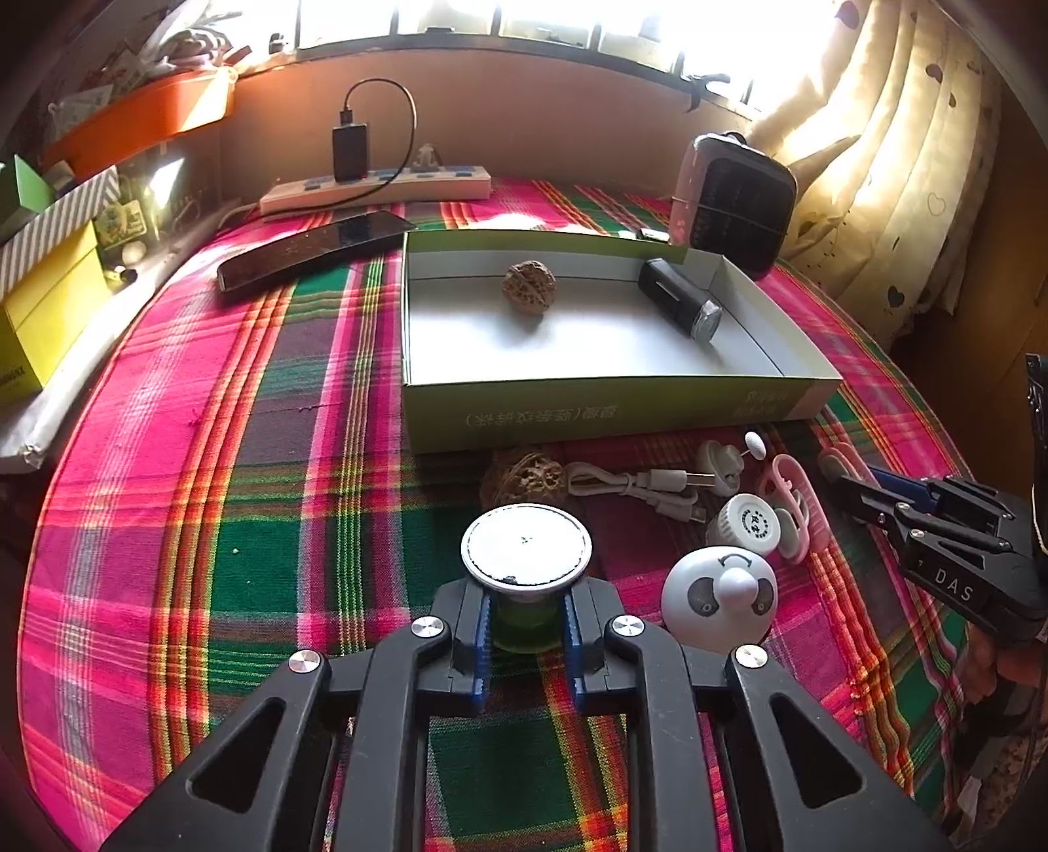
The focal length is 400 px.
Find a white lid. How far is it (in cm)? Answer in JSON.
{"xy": [522, 548], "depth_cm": 10.2}
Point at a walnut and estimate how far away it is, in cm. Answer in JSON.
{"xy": [529, 285], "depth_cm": 20.9}
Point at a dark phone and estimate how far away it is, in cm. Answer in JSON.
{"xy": [307, 252], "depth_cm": 24.0}
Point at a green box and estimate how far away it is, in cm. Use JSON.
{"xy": [511, 400], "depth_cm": 14.0}
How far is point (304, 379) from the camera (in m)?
0.175
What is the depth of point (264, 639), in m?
0.101
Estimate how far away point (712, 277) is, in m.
0.283
